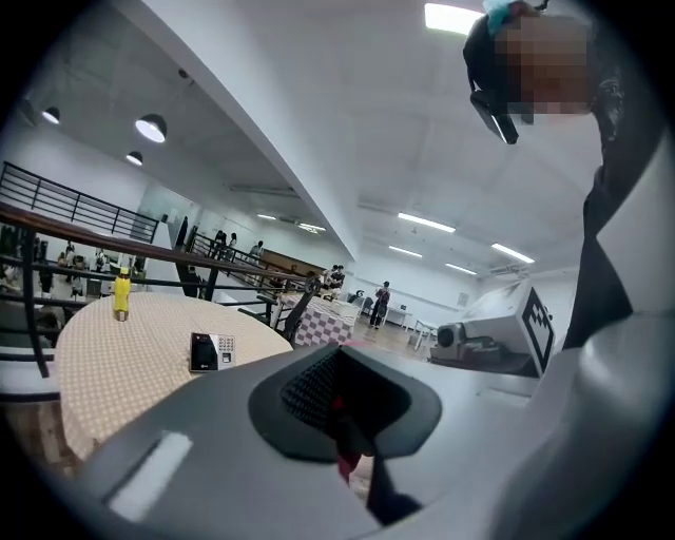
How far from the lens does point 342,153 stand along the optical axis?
9.164 ft

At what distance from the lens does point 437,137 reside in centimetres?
197.9

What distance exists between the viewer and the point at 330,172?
2701mm

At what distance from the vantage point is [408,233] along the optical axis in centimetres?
595.5

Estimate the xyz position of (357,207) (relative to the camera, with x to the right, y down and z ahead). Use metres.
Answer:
(0.607, -1.972, 4.958)

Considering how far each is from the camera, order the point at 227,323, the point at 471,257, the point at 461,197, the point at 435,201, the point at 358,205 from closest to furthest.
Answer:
the point at 227,323 → the point at 461,197 → the point at 435,201 → the point at 358,205 → the point at 471,257

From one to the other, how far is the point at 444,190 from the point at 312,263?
202.24 inches

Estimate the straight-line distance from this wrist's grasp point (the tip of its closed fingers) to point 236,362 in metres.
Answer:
0.663

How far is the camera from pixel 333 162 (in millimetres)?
2679

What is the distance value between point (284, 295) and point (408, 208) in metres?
4.313

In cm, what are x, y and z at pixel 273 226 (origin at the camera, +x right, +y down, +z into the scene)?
(-284.2, -184.3, 662.4)

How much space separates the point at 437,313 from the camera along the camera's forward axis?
250.63 inches

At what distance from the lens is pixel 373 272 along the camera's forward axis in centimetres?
687.9

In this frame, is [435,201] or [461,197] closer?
[461,197]

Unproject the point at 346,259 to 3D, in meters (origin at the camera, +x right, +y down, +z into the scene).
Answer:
(0.334, -0.326, 6.452)

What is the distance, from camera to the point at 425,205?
3953 mm

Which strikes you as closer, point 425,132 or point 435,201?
point 425,132

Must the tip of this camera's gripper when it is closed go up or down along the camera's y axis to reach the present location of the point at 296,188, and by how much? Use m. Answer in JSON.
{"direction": "up", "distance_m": 1.234}

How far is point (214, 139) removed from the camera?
307.6 centimetres

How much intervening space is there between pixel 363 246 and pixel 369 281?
1.575 m

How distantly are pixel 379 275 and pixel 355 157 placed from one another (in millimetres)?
4849

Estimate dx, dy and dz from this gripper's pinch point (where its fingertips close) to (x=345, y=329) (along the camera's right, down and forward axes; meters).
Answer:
(0.075, 0.660, 1.660)

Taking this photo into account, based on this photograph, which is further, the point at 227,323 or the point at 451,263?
the point at 451,263

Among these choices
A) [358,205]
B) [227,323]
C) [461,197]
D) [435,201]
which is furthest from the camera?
[358,205]

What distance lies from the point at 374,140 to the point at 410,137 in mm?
681

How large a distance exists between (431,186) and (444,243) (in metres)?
3.275

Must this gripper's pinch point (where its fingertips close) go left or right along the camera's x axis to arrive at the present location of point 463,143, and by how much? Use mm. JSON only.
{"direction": "right", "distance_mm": 2087}
